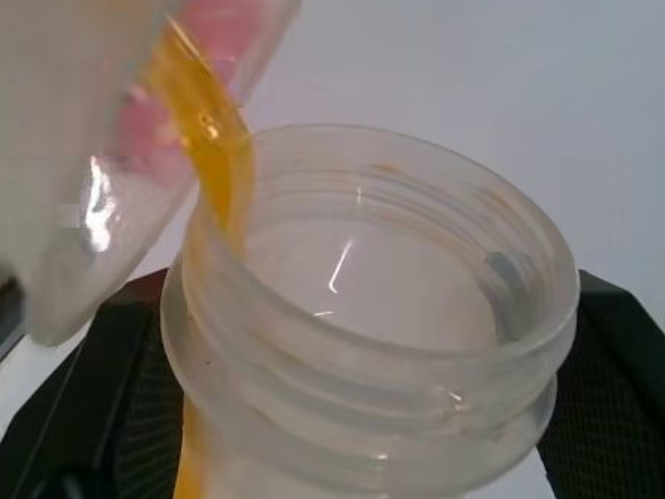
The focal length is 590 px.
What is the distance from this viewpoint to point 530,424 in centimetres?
7.9

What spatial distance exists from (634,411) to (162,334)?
55 mm

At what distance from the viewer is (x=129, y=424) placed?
0.060 m

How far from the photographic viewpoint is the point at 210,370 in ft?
0.224

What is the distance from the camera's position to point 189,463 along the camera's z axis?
80mm

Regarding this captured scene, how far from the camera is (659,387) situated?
6.8 cm

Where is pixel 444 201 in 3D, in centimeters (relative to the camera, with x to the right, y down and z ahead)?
(1.7, -0.7, 9.2)

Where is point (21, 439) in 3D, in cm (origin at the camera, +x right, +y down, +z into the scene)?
(-3.2, 1.9, 5.9)

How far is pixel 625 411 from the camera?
7.0 centimetres

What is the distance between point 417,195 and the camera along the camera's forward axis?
9.3 cm

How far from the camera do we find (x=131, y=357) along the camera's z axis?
0.215ft

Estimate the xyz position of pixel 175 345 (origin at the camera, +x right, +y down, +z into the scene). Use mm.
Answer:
(-19, 11, 70)

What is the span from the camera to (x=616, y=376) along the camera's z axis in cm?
7.1
